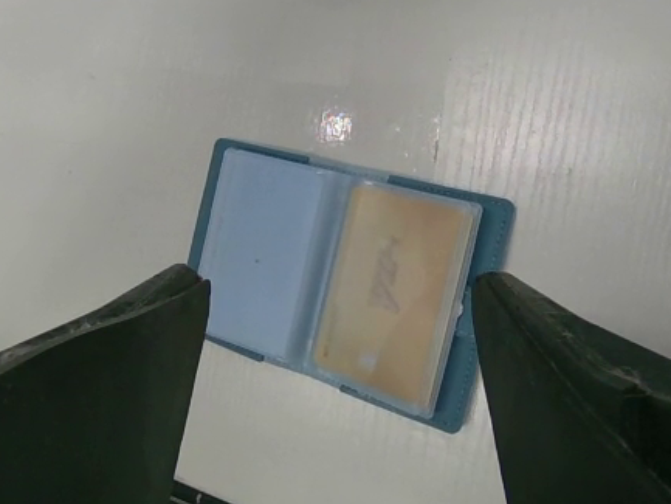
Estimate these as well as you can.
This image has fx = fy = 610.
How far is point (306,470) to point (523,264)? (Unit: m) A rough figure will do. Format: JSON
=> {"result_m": 0.14}
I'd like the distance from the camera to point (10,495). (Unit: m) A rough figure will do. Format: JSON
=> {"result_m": 0.07}
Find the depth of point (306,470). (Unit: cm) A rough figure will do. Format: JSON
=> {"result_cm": 30}
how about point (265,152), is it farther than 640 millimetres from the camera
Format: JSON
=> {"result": false}
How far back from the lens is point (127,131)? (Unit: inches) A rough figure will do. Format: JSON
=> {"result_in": 14}
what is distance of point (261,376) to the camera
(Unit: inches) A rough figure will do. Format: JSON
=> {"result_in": 12}
